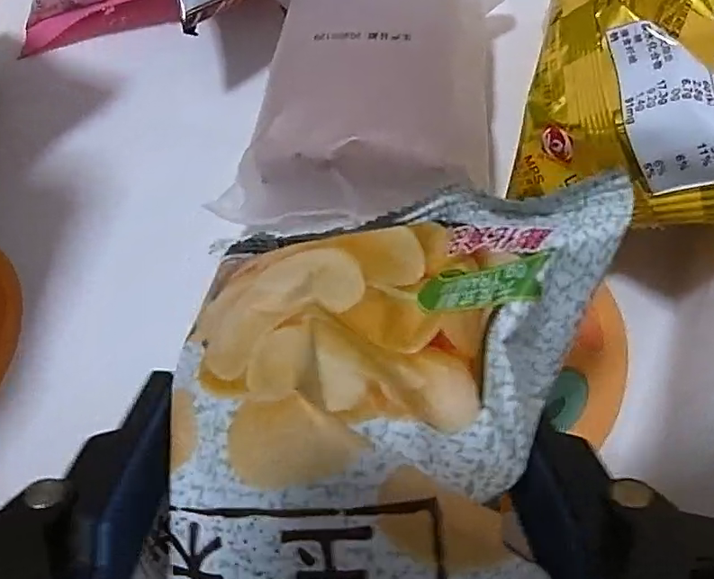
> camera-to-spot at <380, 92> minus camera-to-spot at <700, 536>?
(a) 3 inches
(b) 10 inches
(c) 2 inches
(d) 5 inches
(a) 3 inches
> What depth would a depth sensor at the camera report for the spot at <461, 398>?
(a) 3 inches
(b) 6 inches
(a) 3 inches
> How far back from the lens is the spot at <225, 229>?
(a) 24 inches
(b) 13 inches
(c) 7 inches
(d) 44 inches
(c) 7 inches
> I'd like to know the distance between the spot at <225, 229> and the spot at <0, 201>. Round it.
4 inches
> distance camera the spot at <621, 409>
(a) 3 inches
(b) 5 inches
(b) 5 inches
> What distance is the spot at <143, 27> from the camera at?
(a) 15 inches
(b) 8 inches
(b) 8 inches
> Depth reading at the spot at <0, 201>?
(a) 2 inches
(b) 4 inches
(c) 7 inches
(c) 7 inches
